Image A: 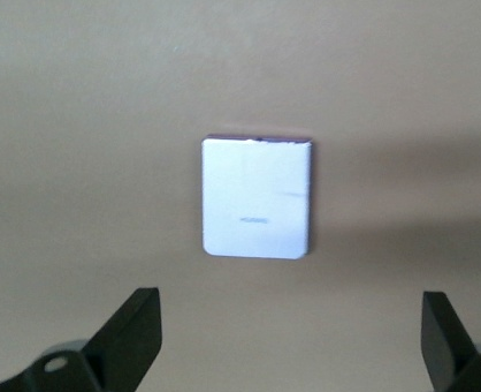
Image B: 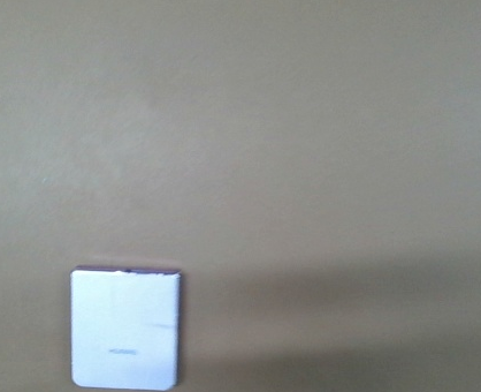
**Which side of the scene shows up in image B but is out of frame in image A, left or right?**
Right.

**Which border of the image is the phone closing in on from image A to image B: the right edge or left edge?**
Left edge.

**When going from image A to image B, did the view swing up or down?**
Up.

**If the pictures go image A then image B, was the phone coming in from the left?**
No.

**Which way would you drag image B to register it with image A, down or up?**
Up.

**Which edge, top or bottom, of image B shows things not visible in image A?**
Top.

